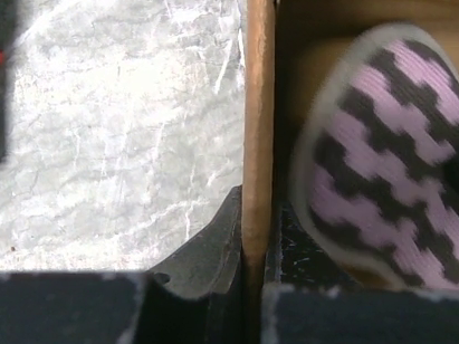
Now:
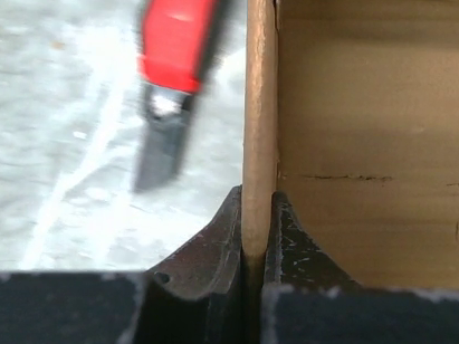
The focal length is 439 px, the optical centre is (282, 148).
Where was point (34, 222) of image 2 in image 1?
out of view
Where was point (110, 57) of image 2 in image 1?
out of view
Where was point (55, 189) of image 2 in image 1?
out of view
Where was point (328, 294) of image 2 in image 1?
on the gripper
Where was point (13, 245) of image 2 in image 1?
out of view
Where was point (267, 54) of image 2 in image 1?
moved
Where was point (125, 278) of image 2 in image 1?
on the gripper
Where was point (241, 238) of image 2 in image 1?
on the gripper
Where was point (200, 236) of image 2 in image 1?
on the gripper
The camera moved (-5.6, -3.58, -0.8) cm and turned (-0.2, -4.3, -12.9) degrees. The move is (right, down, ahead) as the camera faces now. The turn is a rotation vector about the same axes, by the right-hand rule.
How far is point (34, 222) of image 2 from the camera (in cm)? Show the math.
Same point in image 1: out of view, so can't triangulate
Depth: about 20.8 cm
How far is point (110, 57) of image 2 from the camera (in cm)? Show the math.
Same point in image 1: out of view, so can't triangulate
Depth: about 20.2 cm
